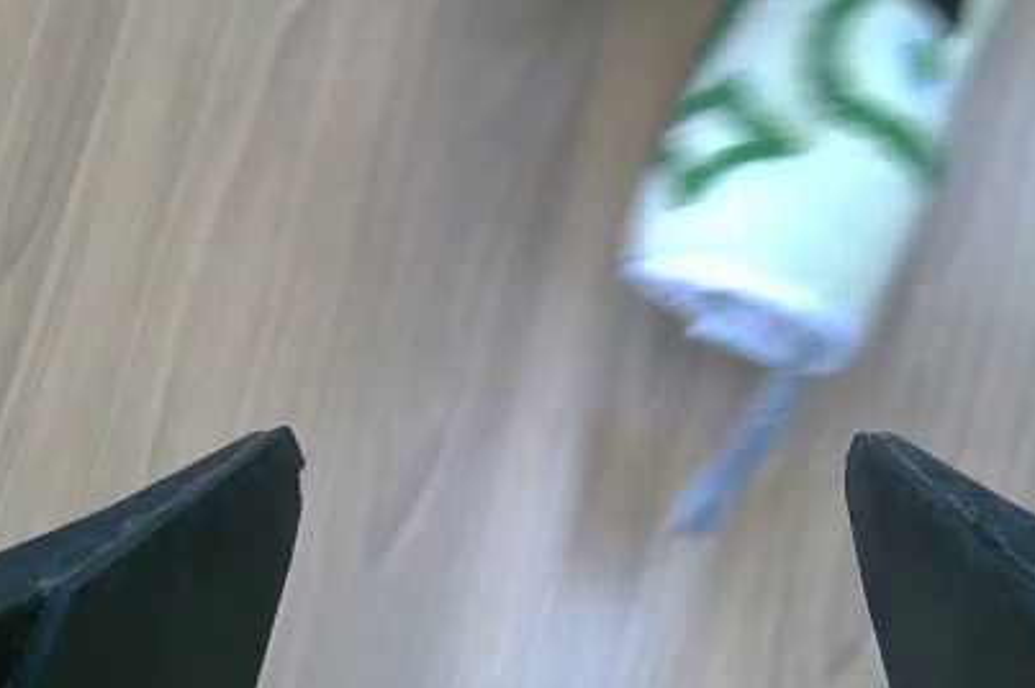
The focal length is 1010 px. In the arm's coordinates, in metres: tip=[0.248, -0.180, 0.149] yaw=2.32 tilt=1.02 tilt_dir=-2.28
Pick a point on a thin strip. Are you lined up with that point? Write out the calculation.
Thin strip: pixel (720, 468)
Going straight down, the gripper lands at: (676, 455)
Error right in the image ≈ 0.012 m
Error up in the image ≈ -0.005 m
Image right, in the arm's axes = (cos(yaw), sin(yaw)) = (cos(2.32), sin(2.32)) = (-0.681, 0.732)
Image up, in the arm's axes = (-sin(yaw), cos(yaw)) = (-0.732, -0.681)
Move = error right * image right + error up * image up = 0.012 * (-0.681, 0.732) + (-0.005) * (-0.732, -0.681) = (-0.005, 0.012) m
Target = tip + move = (0.248, -0.180) + (-0.005, 0.012) = (0.243, -0.168) m
Length of the move = sqrt((-0.005)^2 + 0.012^2) = 0.013 m
Lined up (within 0.02 m)? 0.013 < 0.02, so yes
